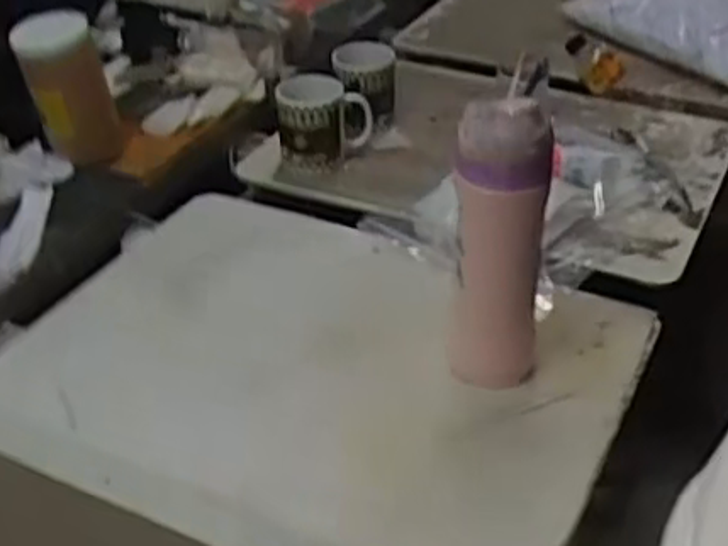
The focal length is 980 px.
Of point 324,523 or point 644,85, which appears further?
point 644,85

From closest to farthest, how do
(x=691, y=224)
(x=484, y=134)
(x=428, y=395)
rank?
(x=484, y=134) < (x=428, y=395) < (x=691, y=224)

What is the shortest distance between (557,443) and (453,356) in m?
0.12

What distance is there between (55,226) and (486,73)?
676mm

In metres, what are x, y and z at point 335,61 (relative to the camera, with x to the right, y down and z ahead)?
(-0.038, -0.279, 1.291)

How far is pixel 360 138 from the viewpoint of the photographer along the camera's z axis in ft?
4.03

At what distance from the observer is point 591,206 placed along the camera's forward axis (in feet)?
3.67

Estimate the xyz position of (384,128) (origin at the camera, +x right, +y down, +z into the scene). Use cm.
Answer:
(2.6, -18.5, 124.7)

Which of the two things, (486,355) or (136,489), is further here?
(486,355)

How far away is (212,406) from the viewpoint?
91.2 cm

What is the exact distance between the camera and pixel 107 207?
1.13 m

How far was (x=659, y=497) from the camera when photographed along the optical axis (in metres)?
1.69

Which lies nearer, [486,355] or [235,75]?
[486,355]

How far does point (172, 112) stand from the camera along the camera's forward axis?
125.6 centimetres

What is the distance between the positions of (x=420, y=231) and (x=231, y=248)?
206 millimetres

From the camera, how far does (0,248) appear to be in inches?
46.72

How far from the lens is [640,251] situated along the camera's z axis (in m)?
1.07

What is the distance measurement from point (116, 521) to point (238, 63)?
791mm

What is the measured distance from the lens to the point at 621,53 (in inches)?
56.15

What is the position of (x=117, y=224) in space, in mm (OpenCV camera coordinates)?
(-284, -56, 1129)

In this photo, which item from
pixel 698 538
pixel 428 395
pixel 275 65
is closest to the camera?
pixel 698 538

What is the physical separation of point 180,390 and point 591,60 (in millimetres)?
800

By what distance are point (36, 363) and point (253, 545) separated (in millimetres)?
315
